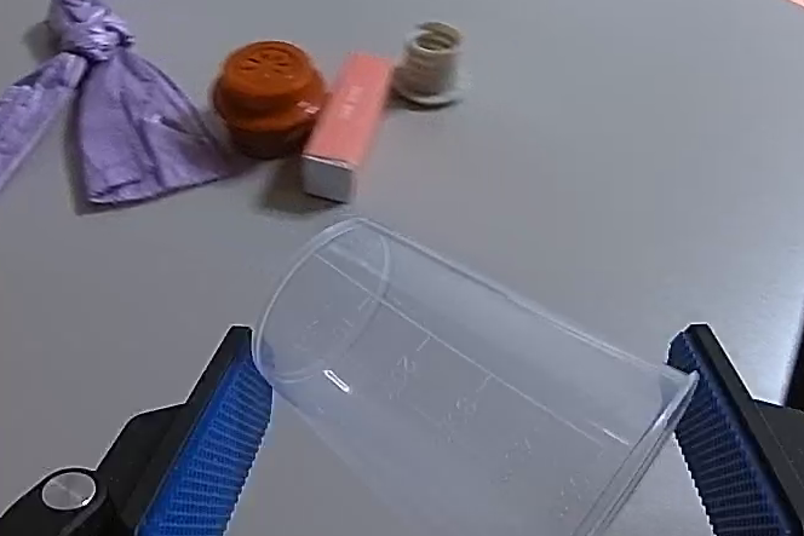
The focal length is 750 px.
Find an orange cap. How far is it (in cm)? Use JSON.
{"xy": [266, 99], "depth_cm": 26.7}
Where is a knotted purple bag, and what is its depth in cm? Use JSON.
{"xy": [93, 117], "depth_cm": 27.9}
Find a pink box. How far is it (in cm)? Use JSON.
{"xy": [345, 130], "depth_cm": 27.4}
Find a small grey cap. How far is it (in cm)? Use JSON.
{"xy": [430, 63], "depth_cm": 30.9}
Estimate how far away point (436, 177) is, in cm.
28.9
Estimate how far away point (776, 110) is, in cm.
35.0
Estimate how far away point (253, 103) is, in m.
0.267
